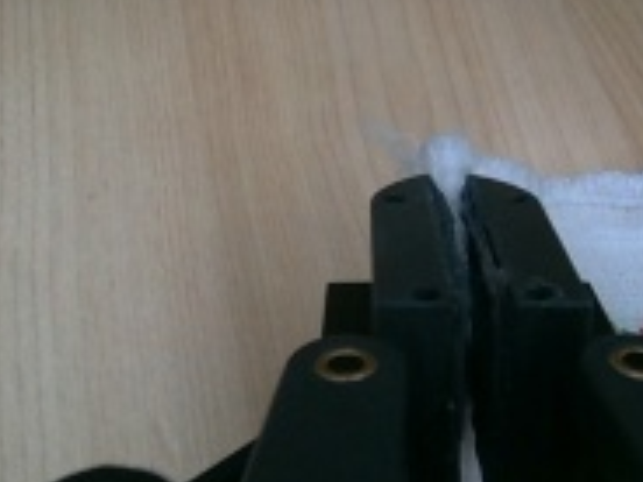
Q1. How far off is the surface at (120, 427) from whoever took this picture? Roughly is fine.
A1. 13 cm

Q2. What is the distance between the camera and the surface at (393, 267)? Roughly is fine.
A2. 8 cm

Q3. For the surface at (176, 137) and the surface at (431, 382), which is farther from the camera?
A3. The surface at (176, 137)

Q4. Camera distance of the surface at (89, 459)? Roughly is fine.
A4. 13 cm

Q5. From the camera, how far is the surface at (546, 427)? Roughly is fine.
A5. 8 cm

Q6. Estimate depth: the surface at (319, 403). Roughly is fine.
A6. 7 cm

